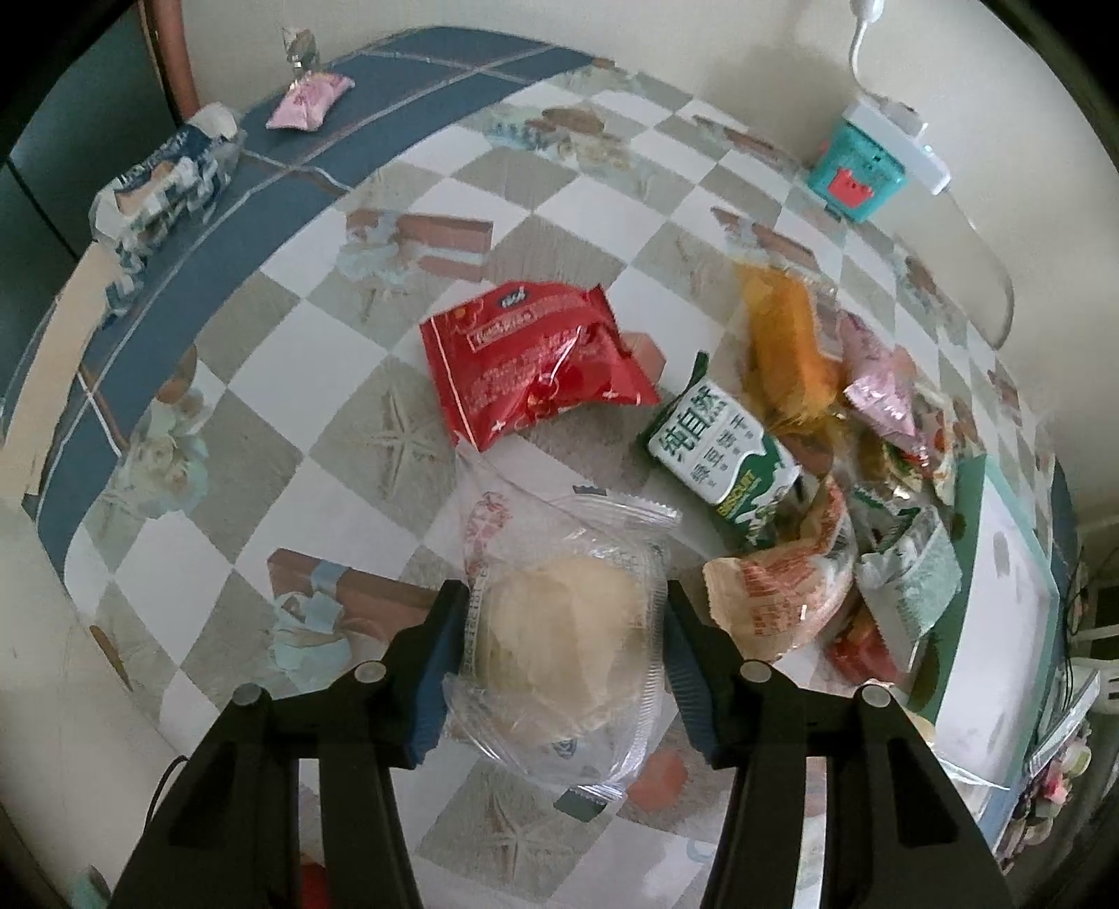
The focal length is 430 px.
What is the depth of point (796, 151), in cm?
31.2
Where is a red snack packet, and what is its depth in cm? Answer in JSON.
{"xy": [526, 352], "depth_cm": 15.5}
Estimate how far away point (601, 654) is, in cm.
9.8
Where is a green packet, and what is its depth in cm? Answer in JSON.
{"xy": [705, 437], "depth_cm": 16.8}
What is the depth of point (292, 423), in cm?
16.9
